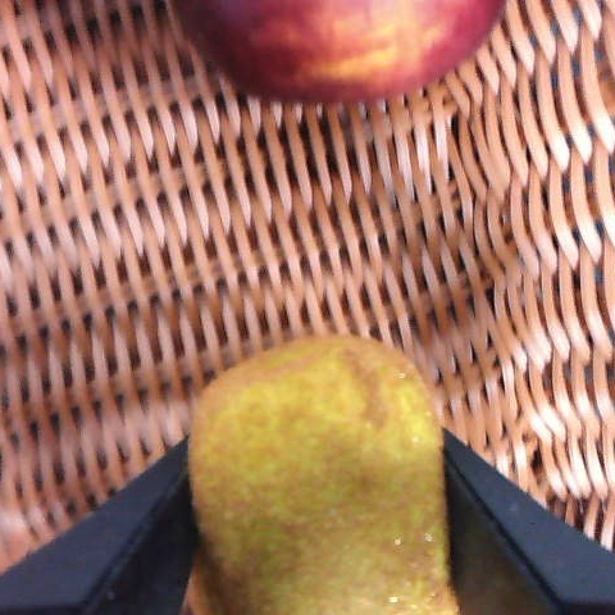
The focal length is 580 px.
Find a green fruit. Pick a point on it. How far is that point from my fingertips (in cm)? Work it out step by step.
Where the fingertips would meet: at (325, 448), depth: about 12.3 cm
Green fruit: at (315, 449), depth: about 9.2 cm
Forward = object depth - fingertip depth = 9.2 - 12.3 = -3.1 cm
Right of the fingertips: about -0.2 cm
Down from the fingertips: about -0.7 cm
Distance = sqrt(forward^2 + right^2 + down^2) = sqrt((-3.1)^2 + (-0.2)^2 + (-0.7)^2) = 3.2 cm
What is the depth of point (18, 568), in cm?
7.5
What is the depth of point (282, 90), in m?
0.111
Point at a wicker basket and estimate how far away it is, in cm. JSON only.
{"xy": [124, 224], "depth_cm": 14.2}
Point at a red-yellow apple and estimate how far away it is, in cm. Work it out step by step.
Pixel: (287, 50)
Opposite edges: (204, 50), (473, 50)
Size in pixels = 473 - 204 = 269 px
Real size: about 5.0 cm
Depth = focal length * real size / size in pixels = 580 * 5.0 / 269 = 10.8 cm
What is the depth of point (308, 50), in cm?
10.1
